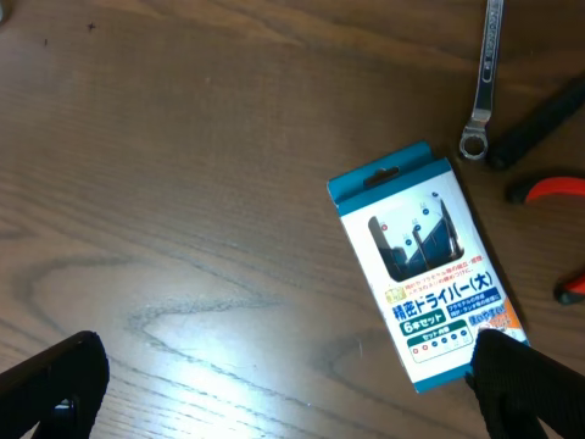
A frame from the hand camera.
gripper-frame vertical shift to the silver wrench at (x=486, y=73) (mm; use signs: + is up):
50
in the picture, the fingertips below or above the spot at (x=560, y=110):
below
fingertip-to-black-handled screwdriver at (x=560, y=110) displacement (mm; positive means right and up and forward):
[179, 29, 189]
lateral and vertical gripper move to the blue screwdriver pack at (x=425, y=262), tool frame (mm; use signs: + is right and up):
[90, -58]
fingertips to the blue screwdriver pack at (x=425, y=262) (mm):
179
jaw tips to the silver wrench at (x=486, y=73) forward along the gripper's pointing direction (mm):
207
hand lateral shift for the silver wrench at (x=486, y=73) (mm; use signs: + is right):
135
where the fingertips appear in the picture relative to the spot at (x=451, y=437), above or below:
above
